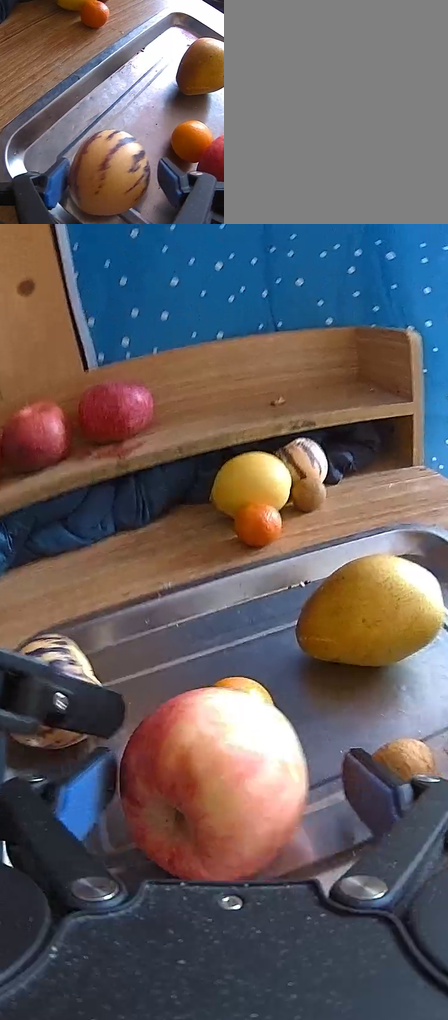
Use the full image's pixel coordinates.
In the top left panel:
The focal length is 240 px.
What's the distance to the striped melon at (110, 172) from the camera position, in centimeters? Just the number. 11.8
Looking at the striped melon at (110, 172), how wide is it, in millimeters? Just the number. 45
